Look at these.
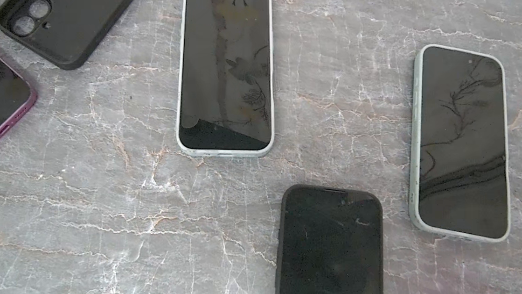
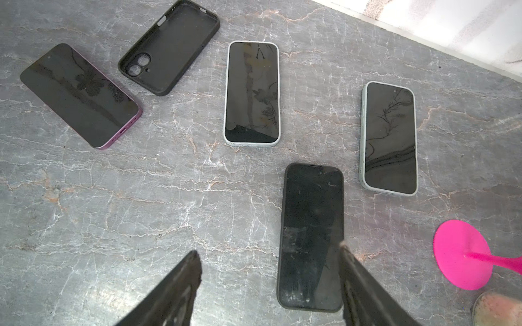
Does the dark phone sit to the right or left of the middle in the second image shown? right
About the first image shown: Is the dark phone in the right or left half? right
